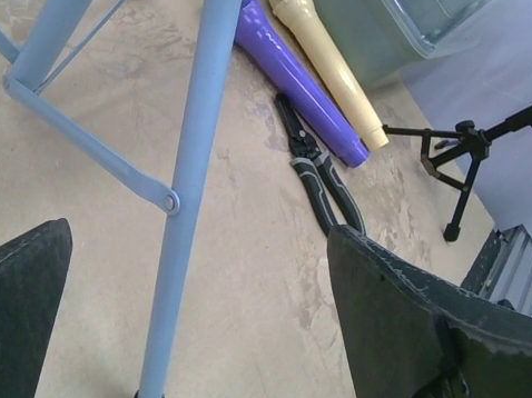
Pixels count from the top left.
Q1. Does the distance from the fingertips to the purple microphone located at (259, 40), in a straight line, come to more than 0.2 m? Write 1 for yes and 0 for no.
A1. 1

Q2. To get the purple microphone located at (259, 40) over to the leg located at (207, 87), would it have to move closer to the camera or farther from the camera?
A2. closer

